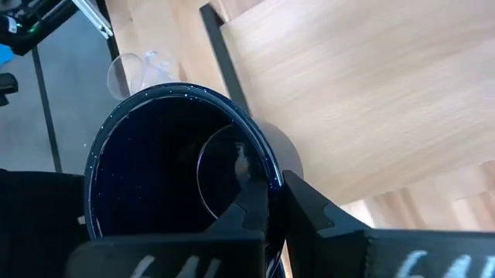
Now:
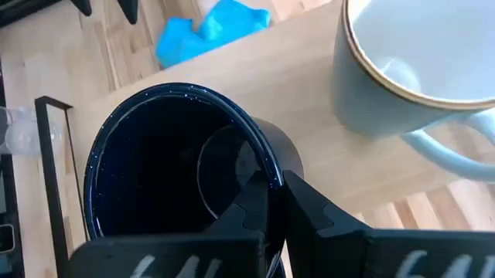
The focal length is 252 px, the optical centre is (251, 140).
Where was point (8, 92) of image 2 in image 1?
[121, 49]
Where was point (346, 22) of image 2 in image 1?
out of view
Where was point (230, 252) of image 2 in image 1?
on the gripper
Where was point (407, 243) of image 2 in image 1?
on the gripper
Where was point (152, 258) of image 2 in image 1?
on the gripper
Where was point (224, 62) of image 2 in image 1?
out of view
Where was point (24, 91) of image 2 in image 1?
[137, 47]
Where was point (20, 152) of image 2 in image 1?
hidden
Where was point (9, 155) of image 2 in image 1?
hidden
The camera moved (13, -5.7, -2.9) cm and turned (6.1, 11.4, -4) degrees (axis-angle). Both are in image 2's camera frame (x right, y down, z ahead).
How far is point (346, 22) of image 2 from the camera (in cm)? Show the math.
Match in image 1: out of view, so can't triangulate
Depth: about 11.2 cm
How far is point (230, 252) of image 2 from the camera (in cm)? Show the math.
Match in image 1: it moves with the camera, so can't triangulate
Depth: about 3.5 cm
